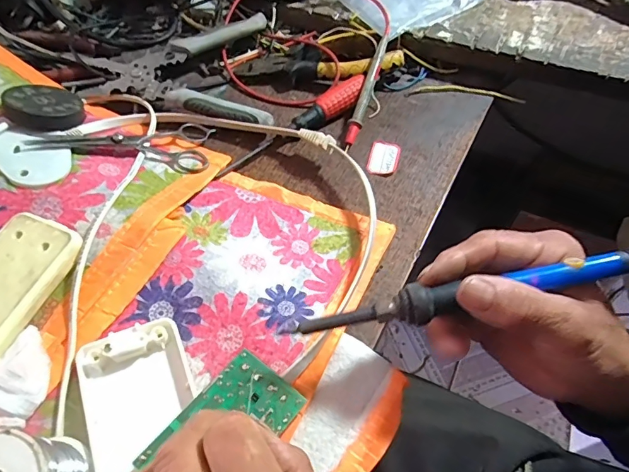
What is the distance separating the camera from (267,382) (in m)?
0.26

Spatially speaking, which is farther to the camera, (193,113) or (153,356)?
(193,113)

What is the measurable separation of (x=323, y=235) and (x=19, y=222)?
0.21 m

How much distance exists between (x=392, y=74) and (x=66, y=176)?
1.011 ft

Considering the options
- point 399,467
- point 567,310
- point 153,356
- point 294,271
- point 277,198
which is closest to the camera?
point 567,310

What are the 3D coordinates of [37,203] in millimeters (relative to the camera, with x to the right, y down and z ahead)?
(-199, -23, 314)

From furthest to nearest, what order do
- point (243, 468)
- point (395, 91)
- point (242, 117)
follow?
point (395, 91) > point (242, 117) > point (243, 468)

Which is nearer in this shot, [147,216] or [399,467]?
[147,216]

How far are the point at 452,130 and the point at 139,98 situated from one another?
11.19 inches

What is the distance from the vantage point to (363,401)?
0.861 ft

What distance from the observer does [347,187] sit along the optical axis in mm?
372

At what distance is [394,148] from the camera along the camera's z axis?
394 mm

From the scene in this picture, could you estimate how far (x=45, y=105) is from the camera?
35.1 cm

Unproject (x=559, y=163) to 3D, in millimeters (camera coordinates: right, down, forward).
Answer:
(626, -186, 1183)

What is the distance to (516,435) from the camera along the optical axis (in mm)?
495

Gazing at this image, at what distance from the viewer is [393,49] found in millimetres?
436

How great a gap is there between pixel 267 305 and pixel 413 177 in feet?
0.57

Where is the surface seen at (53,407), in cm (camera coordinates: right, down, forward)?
(-15.1, 9.9, 25.1)

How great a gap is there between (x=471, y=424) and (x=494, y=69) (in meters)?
0.38

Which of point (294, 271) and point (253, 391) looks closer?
point (253, 391)

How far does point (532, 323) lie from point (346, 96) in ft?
0.85

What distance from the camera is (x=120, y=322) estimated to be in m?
0.28

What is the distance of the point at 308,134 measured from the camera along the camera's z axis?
0.37m
